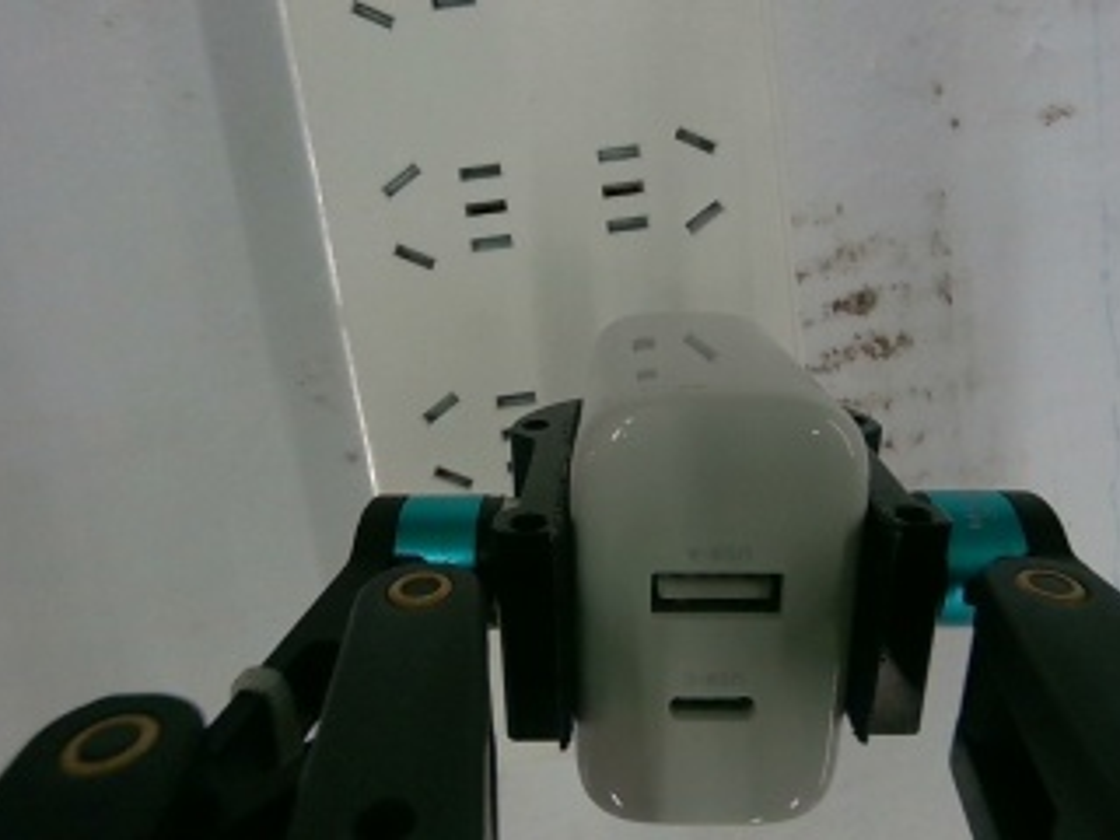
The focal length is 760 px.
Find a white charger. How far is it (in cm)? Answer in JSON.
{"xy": [719, 449], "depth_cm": 7.5}
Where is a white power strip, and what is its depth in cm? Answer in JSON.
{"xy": [544, 138], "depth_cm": 13.7}
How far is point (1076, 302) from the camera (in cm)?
17.6
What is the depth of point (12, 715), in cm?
18.1
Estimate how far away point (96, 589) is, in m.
0.176
